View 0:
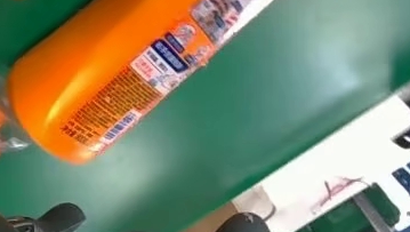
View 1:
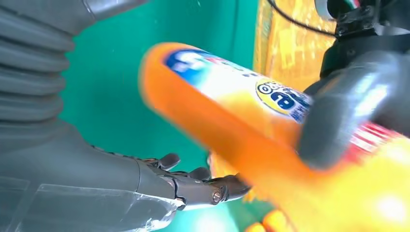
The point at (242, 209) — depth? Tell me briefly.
64.8 centimetres from the camera.
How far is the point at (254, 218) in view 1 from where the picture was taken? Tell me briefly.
Depth: 69.8 centimetres.
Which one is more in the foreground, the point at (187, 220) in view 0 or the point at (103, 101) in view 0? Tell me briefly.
The point at (103, 101) in view 0, I think.
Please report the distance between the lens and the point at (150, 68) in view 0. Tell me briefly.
32.9 centimetres or so.
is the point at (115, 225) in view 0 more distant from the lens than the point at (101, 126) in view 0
Yep
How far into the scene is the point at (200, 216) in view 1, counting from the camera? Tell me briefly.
About 56.5 centimetres from the camera.
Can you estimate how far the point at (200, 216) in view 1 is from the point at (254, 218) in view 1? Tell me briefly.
Just about 23.6 centimetres.
